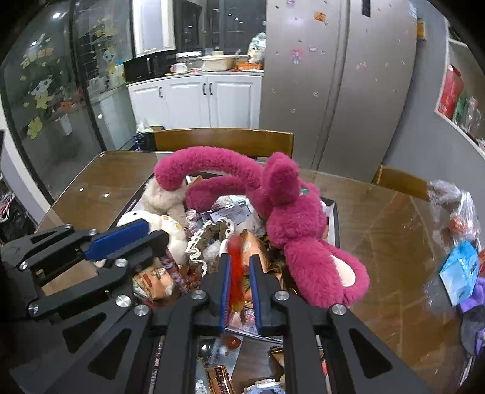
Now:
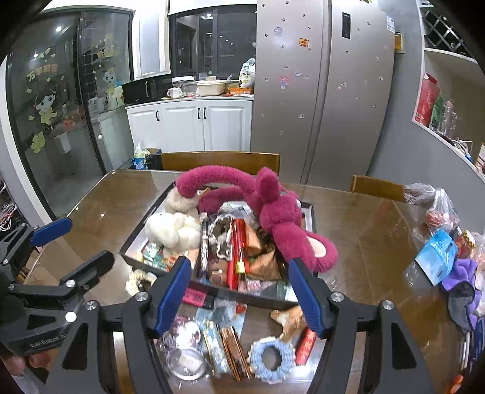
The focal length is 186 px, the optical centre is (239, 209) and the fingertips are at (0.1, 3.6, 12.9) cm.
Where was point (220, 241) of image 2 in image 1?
[210, 255]
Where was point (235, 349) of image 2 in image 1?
[224, 392]
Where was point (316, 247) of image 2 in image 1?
[343, 274]
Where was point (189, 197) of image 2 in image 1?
[172, 189]
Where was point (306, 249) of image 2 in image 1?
[332, 283]
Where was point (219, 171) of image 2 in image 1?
[210, 155]
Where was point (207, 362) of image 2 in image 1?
out of view
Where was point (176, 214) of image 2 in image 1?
[152, 215]
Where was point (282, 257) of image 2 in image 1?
[295, 285]
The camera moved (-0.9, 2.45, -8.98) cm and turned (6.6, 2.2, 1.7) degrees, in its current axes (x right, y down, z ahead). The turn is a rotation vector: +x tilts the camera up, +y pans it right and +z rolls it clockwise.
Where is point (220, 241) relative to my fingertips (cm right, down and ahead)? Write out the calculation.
In image 1: (210, 255)
Lens distortion: small
Without the rotation = (210, 255) rotated by (-6.6, -2.2, -1.7) degrees = (203, 280)
Shift in y = 280 − 241 = 39 px
Pixels from centre = 280 − 209 = 71 px
Depth = (focal length × move down − pixels from centre × move ahead) ÷ shift = (186 × 2.45 − 71 × (-8.98)) ÷ 39 = (455.7 − (-637.58)) ÷ 39 = 1093.28 ÷ 39 = 28.0 cm
Right of the camera = (x − centre x) × depth ÷ focal length = (220 − 239) × 28.0 ÷ 186 = -2.9 cm
Down from the camera = (y − centre y) × depth ÷ focal length = (241 − 209) × 28.0 ÷ 186 = 4.8 cm
From the fingertips = (right, down, depth) − fingertips = (-2.9, 4.8, 28.0) − (0.1, 3.6, 12.9) = (-3.0, 1.2, 15.1) cm
Between the fingers? no
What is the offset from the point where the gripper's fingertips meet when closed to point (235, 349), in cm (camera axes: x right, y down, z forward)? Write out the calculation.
In image 1: (224, 392)
Lens distortion: too large to triangulate
Estimated depth ≈ 18.8 cm
Right of the camera ≈ -0.4 cm
Down from the camera ≈ 18.0 cm
From the fingertips = (right, down, depth) − fingertips = (-0.4, 18.0, 18.8) − (0.1, 3.6, 12.9) = (-0.5, 14.4, 5.9) cm
Between the fingers? no
